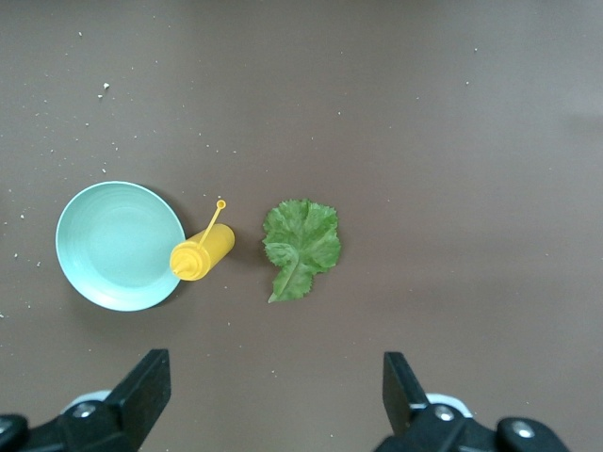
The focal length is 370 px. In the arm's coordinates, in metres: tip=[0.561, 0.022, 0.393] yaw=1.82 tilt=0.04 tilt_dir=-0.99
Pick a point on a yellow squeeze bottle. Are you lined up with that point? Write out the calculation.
Yellow squeeze bottle: pixel (203, 252)
Going straight down, the gripper lands at: (303, 234)
Offset right in the image ~ -0.112 m
Offset up in the image ~ -0.001 m
Image right, in the arm's axes = (cos(yaw), sin(yaw)) = (cos(1.82), sin(1.82)) = (-0.247, 0.969)
Image up, in the arm's axes = (-sin(yaw), cos(yaw)) = (-0.969, -0.247)
Move = offset right * image right + offset up * image up = -0.112 * (-0.247, 0.969) + (-0.001) * (-0.969, -0.247) = (0.029, -0.108) m
Goal = tip + move = (0.561, 0.022) + (0.029, -0.108) = (0.590, -0.086) m
Distance to move = sqrt(0.029**2 + (-0.108)**2) = 0.112 m
Lined up (within 0.02 m)? 0.112 >= 0.02, so no
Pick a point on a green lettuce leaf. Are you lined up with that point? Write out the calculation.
Green lettuce leaf: pixel (301, 245)
Going straight down, the gripper lands at: (303, 234)
Offset right in the image ~ -0.002 m
Offset up in the image ~ -0.016 m
Image right, in the arm's axes = (cos(yaw), sin(yaw)) = (cos(1.82), sin(1.82)) = (-0.247, 0.969)
Image up, in the arm's axes = (-sin(yaw), cos(yaw)) = (-0.969, -0.247)
Move = offset right * image right + offset up * image up = -0.002 * (-0.247, 0.969) + (-0.016) * (-0.969, -0.247) = (0.016, 0.002) m
Goal = tip + move = (0.561, 0.022) + (0.016, 0.002) = (0.577, 0.024) m
Distance to move = sqrt(0.016**2 + 0.002**2) = 0.016 m
Lined up (within 0.02 m)? 0.016 < 0.02, so yes
